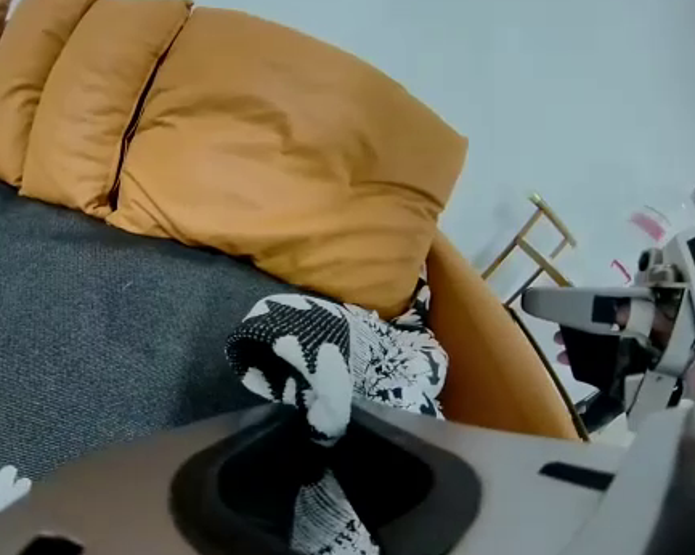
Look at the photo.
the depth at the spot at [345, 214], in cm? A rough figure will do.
33 centimetres

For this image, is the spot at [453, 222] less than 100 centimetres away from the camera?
yes

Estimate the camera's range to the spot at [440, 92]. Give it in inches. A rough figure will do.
17 inches

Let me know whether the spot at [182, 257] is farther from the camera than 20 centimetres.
yes

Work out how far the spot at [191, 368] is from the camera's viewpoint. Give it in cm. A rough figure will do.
19 centimetres

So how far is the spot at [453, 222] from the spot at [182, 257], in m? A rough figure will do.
0.67 metres

